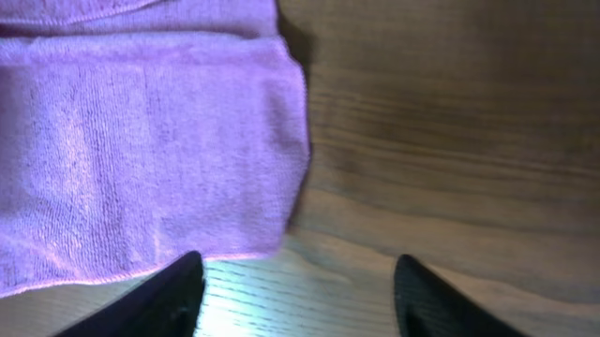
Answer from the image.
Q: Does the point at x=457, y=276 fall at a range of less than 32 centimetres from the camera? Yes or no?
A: yes
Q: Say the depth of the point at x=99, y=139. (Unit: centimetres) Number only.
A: 20.0
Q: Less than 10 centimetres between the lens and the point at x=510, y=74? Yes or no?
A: no
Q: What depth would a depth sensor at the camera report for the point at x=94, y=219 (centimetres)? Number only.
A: 19.6
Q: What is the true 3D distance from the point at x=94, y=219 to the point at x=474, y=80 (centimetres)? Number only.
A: 25.2
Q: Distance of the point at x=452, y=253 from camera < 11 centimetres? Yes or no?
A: no
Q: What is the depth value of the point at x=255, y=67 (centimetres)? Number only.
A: 18.9
